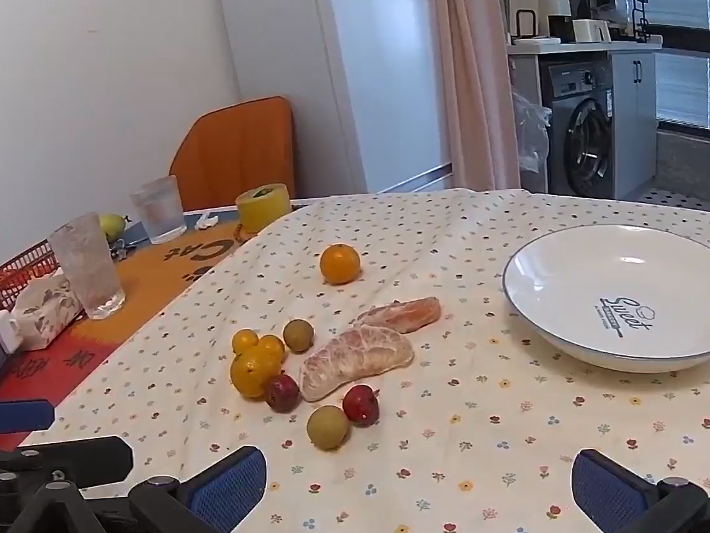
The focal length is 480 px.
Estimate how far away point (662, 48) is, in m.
2.122
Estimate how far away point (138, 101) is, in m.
1.096
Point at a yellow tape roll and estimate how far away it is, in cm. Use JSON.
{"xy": [266, 204], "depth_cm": 64.4}
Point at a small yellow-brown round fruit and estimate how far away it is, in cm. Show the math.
Location: (326, 427)
Edge pixels: (312, 442), (343, 412)
Span in pixels = sqrt((343 - 312)**2 + (442 - 412)**2) = 43 px
Real span ~ 2.8 cm
Depth = focal length * real span / span in pixels = 480 * 2.8 / 43 = 31.3 cm
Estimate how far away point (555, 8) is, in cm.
172.9
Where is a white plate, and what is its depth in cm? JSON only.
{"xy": [639, 299], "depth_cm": 37.3}
